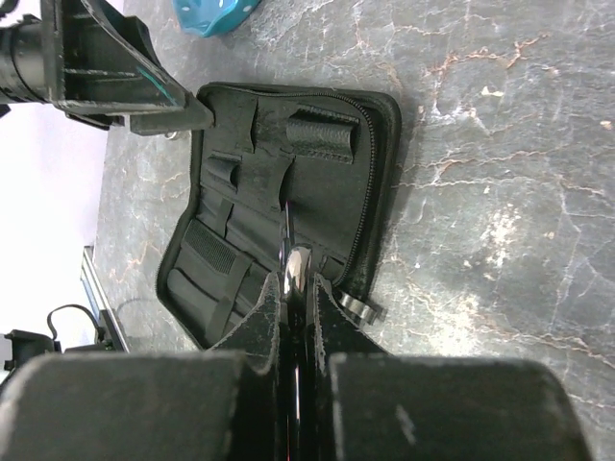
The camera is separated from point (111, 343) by 57 cm.
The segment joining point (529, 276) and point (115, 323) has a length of 61 cm.
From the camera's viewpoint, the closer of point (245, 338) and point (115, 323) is point (245, 338).
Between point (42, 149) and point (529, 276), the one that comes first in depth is point (529, 276).
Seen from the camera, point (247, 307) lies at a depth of 27 cm.
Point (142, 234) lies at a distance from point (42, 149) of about 34 cm.
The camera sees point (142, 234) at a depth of 50 cm.
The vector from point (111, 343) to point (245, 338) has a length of 58 cm.
